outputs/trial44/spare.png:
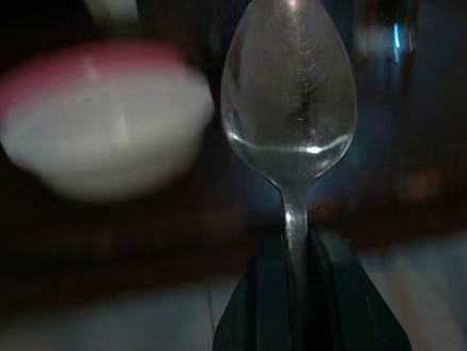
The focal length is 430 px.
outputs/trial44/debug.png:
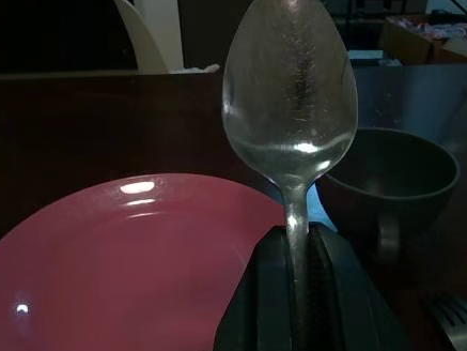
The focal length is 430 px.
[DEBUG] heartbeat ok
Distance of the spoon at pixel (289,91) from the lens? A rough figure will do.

About 125 millimeters.

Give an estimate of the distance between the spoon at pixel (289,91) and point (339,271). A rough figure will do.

Straight line: 60 millimeters.

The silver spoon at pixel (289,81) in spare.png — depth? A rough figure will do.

Roughly 123 millimeters from the viewpoint.

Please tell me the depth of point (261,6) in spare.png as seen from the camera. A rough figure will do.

Depth: 130 millimeters.

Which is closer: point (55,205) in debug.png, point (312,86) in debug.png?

The closer one is point (312,86) in debug.png.

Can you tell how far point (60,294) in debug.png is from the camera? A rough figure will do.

It's 277 millimeters away.

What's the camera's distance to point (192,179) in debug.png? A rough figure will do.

Maybe 363 millimeters.

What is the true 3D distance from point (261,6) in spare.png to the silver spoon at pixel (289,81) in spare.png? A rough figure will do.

My estimate is 26 millimeters.

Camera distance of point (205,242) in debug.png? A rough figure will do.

Estimated at 315 millimeters.

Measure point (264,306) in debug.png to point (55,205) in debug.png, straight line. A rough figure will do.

approx 290 millimeters

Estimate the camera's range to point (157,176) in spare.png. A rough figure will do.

Roughly 301 millimeters.

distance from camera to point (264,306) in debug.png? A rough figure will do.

Approximately 75 millimeters.

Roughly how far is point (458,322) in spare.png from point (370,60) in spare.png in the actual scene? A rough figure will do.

Looks like 817 millimeters.

